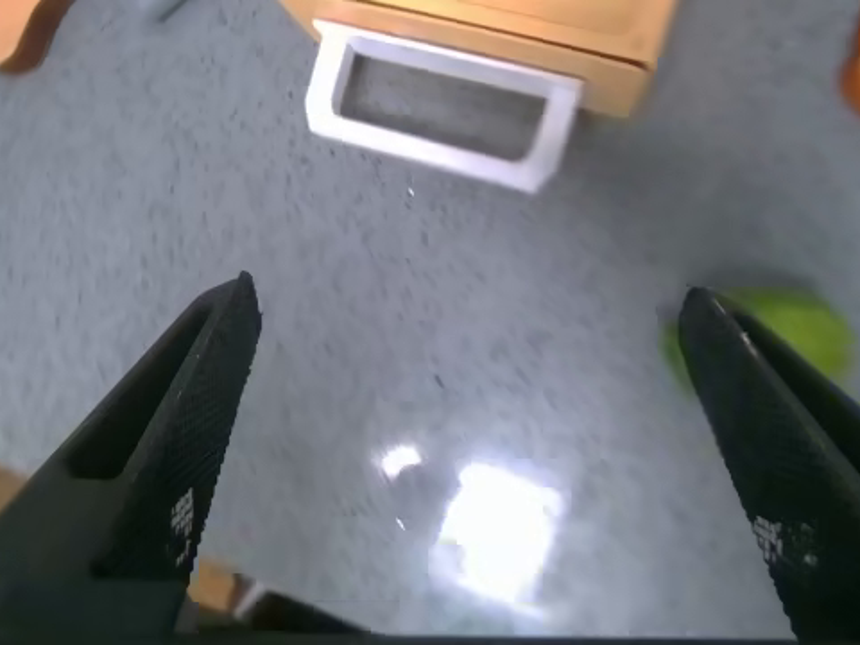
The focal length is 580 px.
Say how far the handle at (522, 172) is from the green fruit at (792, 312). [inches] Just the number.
5.7
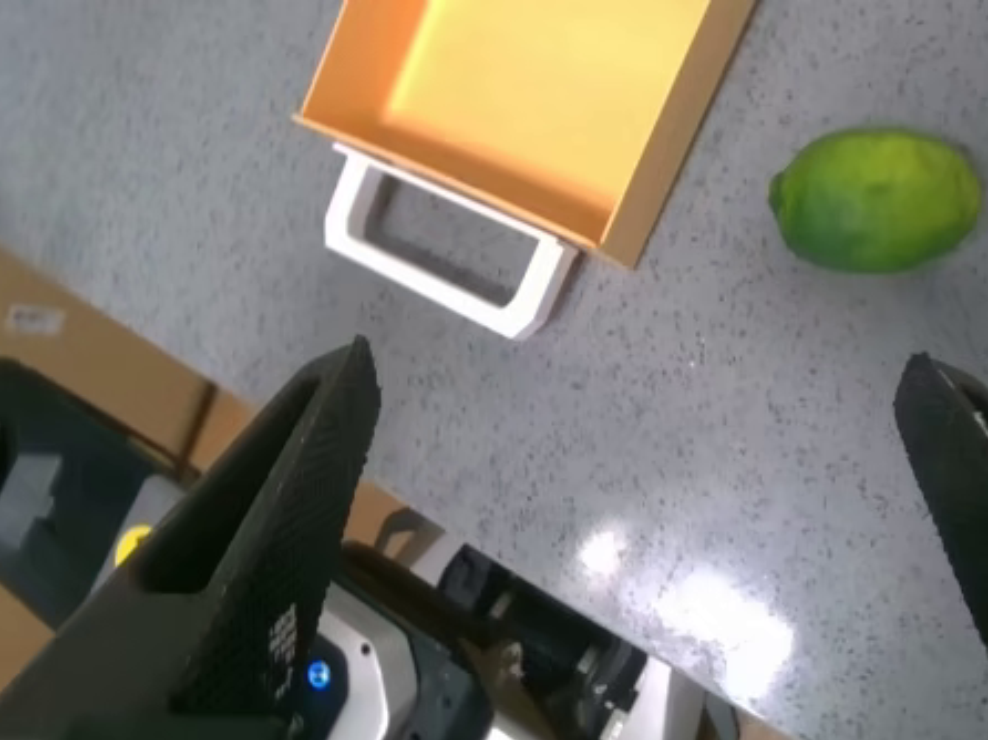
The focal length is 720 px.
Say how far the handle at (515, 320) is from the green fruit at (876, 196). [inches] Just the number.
7.0
